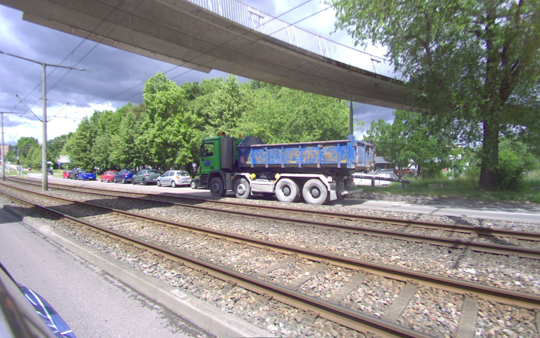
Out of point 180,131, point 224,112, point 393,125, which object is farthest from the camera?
point 393,125

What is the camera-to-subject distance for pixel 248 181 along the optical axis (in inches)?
514

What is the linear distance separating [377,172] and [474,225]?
5.49m

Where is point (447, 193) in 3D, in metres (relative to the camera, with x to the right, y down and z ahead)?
(8.92, 1.23, 13.75)

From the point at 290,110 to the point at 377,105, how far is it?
6813 millimetres

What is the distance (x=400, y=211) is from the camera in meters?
8.10

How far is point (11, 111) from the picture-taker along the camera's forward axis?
43.5 m

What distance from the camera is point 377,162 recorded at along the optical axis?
10.6 metres

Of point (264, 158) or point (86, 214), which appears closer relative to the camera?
point (86, 214)

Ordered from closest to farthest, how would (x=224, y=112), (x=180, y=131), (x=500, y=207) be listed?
(x=500, y=207), (x=224, y=112), (x=180, y=131)

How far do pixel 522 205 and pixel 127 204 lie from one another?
1570 cm

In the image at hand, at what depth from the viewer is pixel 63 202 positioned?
1373cm

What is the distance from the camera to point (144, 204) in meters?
11.9

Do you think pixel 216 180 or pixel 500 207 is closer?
pixel 500 207

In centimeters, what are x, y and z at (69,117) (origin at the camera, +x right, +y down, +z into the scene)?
(-1681, -422, 2405)

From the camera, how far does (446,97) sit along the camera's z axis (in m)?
14.4

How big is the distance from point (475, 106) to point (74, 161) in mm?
59574

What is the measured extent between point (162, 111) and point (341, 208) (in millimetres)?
26230

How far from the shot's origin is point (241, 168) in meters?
14.1

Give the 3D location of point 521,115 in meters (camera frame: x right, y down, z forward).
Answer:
(11.11, -2.22, 12.18)

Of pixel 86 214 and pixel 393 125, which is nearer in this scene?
pixel 86 214

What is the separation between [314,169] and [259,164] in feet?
8.54

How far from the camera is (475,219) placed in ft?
22.3
